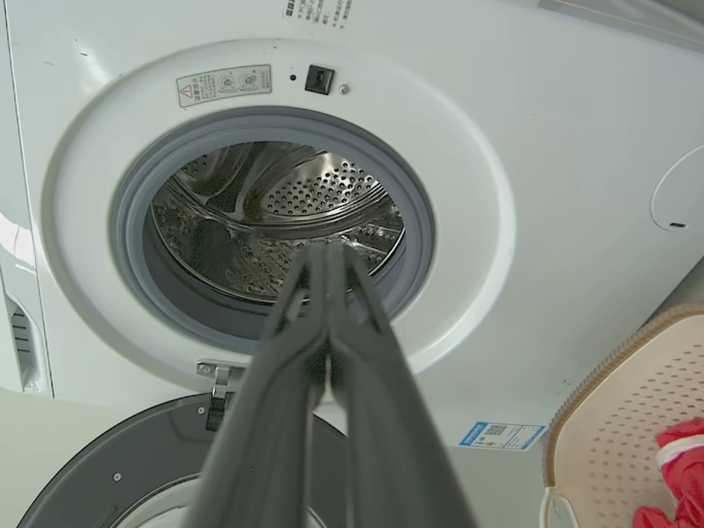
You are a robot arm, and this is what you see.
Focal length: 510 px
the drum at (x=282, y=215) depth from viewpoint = 38 inches.
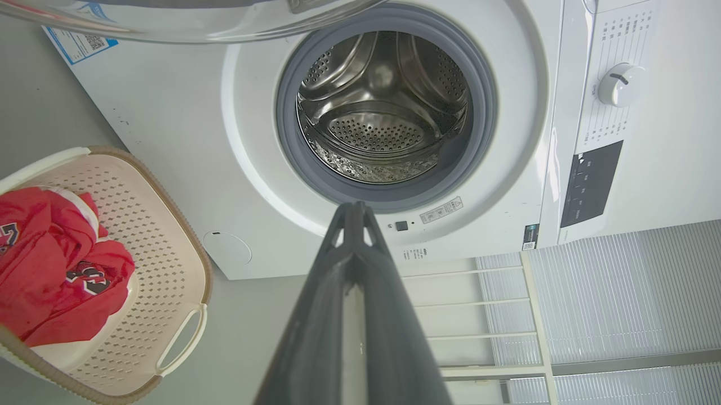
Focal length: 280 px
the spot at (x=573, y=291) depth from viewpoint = 66 inches.
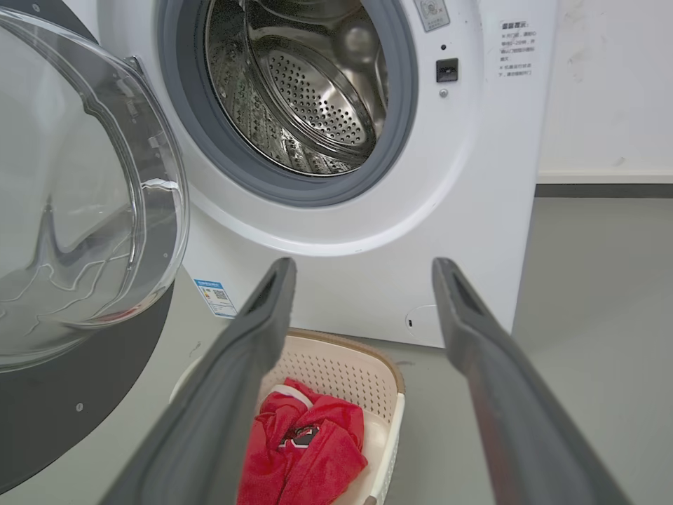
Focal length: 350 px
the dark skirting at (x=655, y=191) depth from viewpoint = 33 inches.
